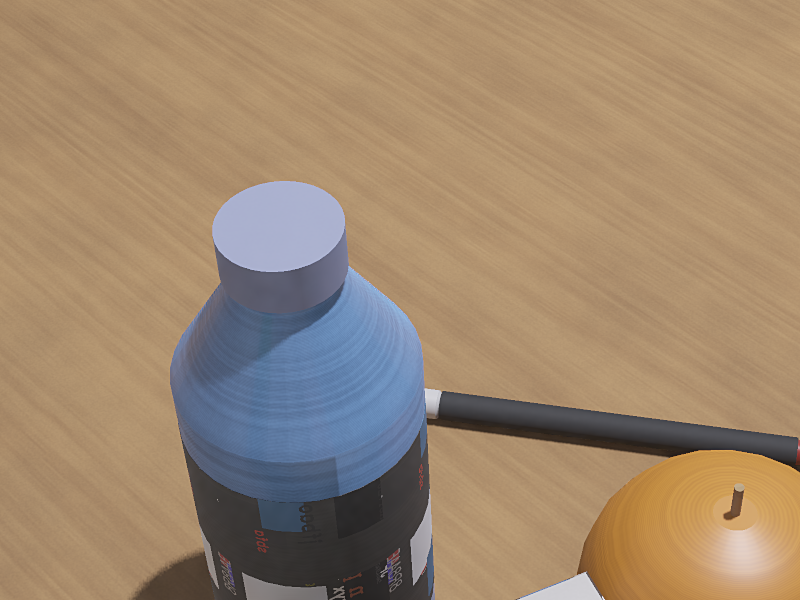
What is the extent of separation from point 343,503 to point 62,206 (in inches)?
9.89

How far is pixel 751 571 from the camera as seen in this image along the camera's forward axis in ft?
1.349

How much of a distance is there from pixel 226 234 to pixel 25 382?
0.200 metres

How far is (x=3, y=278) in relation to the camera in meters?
0.592

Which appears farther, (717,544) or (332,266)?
(717,544)

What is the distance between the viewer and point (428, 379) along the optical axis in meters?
0.551

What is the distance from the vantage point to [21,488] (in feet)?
1.727

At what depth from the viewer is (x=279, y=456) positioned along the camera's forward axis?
1.289 feet

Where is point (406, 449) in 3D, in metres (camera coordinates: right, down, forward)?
(0.002, 0.036, 0.413)

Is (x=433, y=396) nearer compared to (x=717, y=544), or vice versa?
(x=717, y=544)

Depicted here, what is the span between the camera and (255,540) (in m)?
0.418

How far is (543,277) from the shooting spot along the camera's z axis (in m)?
0.581

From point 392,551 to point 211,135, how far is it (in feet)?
0.836

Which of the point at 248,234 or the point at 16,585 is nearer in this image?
the point at 248,234

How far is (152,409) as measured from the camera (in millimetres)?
547

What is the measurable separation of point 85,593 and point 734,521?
19.4 centimetres

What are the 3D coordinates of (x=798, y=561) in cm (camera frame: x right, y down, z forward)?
(9.7, 6.4, 41.4)

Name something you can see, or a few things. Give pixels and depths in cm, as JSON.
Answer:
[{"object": "pen", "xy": [606, 426], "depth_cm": 52.3}]
